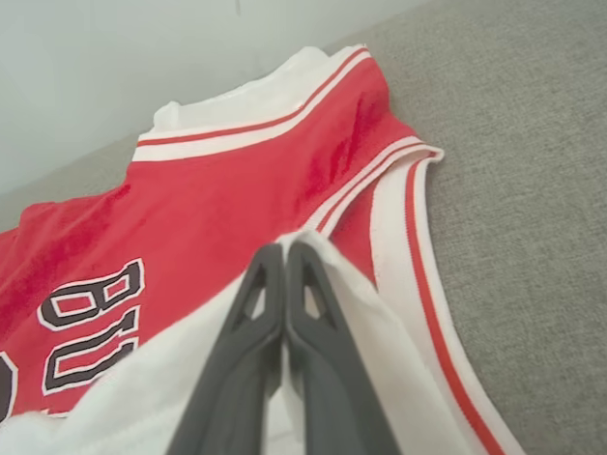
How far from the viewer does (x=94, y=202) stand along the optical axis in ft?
0.764

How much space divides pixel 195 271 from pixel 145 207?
0.054 metres

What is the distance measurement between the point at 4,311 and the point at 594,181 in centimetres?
24.5

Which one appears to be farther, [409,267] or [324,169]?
[324,169]

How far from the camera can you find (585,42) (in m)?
0.195

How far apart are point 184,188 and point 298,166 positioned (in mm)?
55

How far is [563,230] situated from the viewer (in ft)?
0.489

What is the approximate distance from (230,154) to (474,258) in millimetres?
111

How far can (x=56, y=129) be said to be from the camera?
1.802ft

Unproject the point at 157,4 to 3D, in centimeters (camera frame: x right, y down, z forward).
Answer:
(-13.7, -20.9, 43.3)

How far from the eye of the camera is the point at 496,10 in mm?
233

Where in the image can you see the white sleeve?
(137,432)

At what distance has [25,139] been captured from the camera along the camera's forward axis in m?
0.561

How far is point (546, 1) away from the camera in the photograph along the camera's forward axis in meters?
0.223

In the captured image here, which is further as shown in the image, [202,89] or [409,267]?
[202,89]

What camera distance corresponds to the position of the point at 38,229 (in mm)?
233

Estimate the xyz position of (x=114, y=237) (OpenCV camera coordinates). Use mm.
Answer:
(-85, 4, 215)
